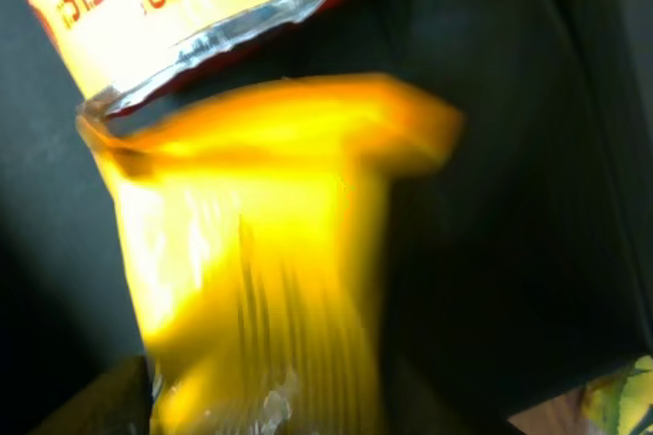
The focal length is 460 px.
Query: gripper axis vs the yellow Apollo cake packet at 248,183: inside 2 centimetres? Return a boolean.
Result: false
